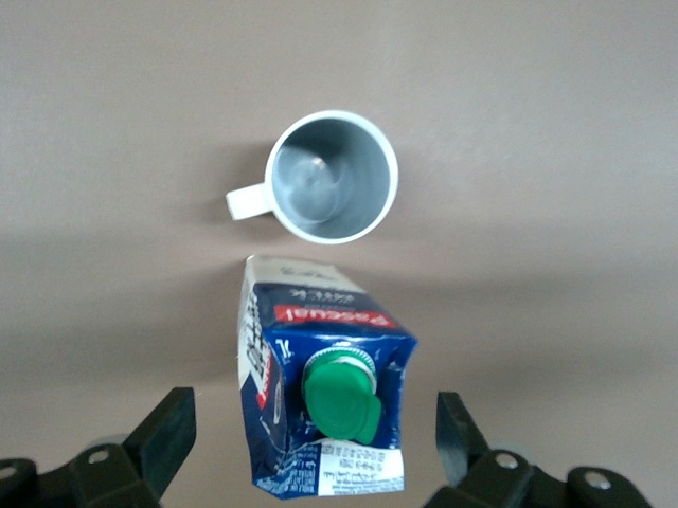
1. How much farther than the spot at pixel 357,376 is the cup at 329,178 from the camera in centimeters?
around 19.3 cm
2. From the round green cap at 341,394, how far is the cup at 329,178 in centimeters?
around 22.9 cm
3. Which is at less depth: the round green cap at 341,394 or the spot at pixel 604,147?
the round green cap at 341,394
4. Looking at this photo, is the spot at pixel 466,442 or the spot at pixel 362,456 farther from where the picture was taken?
the spot at pixel 362,456
5. Distance of the spot at pixel 545,123 from camera < 20 cm?
no
6. Let me know the depth of the spot at pixel 334,67. Use centimeters.
around 33.3 cm
